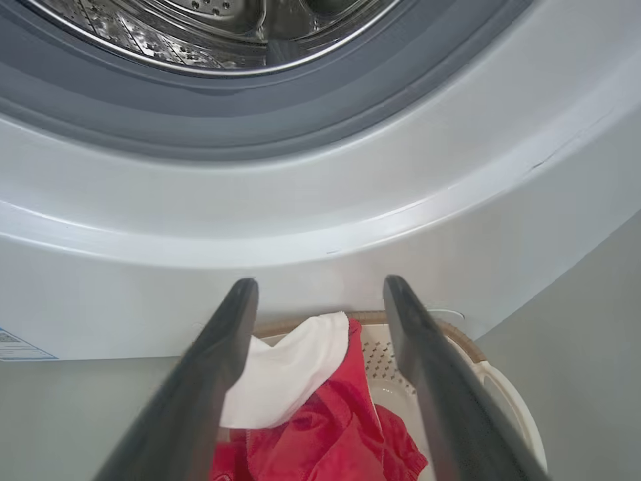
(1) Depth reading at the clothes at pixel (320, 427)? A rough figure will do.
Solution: 0.28 meters
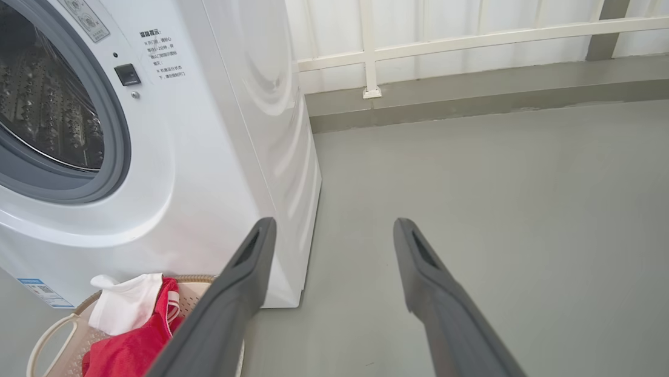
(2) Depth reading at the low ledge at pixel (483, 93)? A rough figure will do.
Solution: 1.06 meters
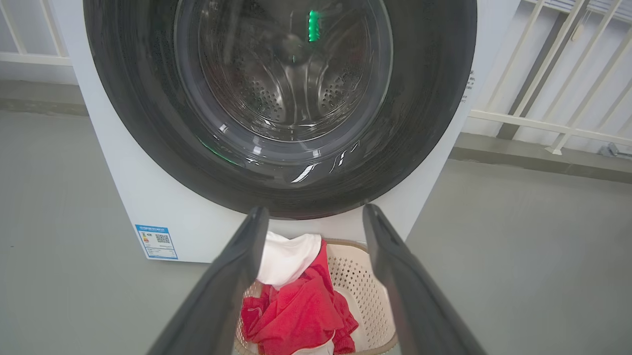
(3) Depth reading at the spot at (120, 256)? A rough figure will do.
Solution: 0.60 meters
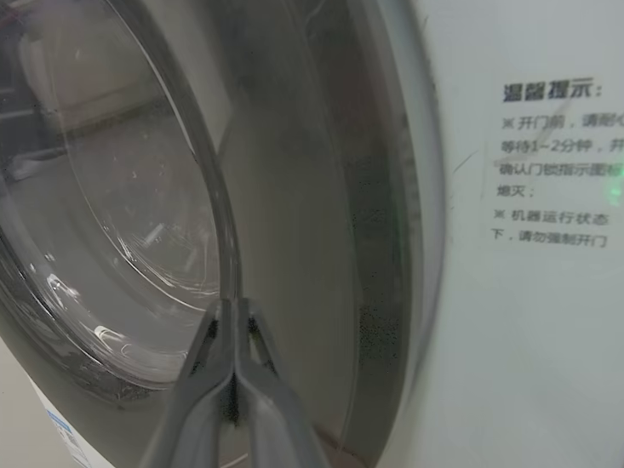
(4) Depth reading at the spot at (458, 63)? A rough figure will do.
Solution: 0.14 meters
